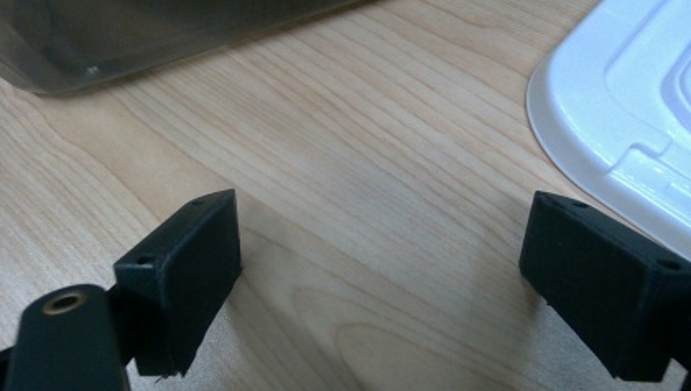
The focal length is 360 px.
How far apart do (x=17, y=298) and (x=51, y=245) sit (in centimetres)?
1.6

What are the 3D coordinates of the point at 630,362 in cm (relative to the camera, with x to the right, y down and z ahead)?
(4.9, 2.9, 6.1)

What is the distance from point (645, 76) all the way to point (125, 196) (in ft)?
0.595

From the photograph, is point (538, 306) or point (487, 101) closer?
point (538, 306)

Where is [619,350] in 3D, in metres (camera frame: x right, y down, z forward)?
(0.048, 0.027, 0.063)

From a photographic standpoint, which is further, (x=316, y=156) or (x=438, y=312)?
(x=316, y=156)

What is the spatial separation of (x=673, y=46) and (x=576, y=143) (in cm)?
7.0

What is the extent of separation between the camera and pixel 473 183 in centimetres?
11.3

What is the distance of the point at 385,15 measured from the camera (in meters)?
0.151

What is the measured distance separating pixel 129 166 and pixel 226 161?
32 mm

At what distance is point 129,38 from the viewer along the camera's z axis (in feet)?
0.398

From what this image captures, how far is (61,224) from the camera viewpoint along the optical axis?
0.353ft

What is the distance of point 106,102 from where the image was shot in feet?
0.426

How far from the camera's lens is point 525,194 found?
111 millimetres

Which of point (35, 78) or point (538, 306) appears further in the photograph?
point (35, 78)

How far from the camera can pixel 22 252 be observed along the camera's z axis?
103 mm

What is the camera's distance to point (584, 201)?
0.110m

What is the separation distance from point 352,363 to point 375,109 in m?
0.083

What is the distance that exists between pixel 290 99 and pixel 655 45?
0.137m

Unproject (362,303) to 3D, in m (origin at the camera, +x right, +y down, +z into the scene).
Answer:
(0.005, 0.029, 0.096)

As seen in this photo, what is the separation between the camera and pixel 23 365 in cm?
4.7
